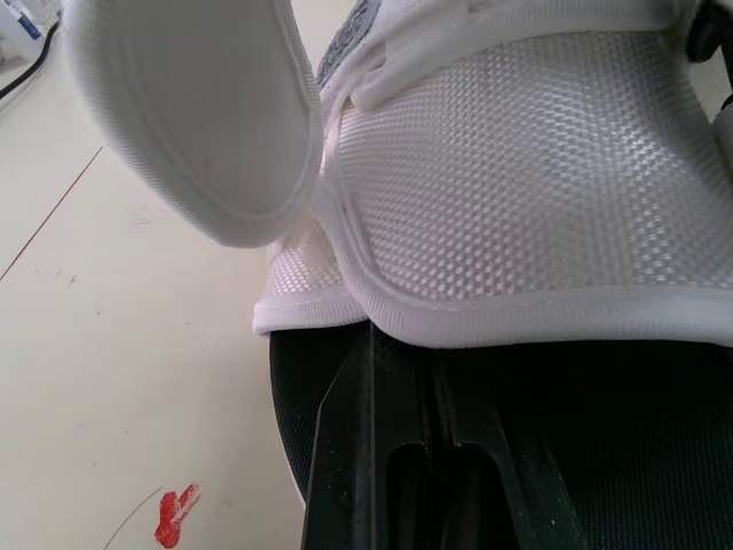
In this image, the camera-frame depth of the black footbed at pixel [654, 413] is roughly 7.2cm.
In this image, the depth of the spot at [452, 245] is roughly 6.7cm.
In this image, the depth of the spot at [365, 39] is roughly 9.1cm.
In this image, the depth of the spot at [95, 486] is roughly 11.7cm.
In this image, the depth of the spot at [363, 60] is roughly 9.1cm.
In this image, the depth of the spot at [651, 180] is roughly 6.4cm.
